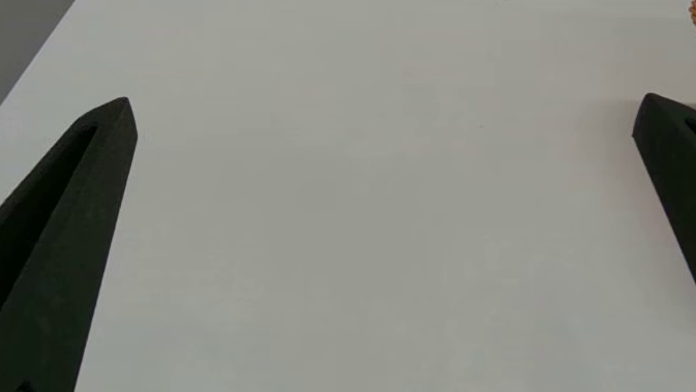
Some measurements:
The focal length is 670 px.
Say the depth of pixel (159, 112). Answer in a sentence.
The range from the camera to pixel (159, 112) is 447 mm.
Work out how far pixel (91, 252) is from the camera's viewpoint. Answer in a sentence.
The distance from the camera to pixel (91, 252) comes out to 98 mm.
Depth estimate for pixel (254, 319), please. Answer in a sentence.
The distance from the camera to pixel (254, 319) is 342 mm.
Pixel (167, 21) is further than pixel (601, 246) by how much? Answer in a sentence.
Subtracting the depth of pixel (601, 246) from that of pixel (167, 21) gives 135 mm.
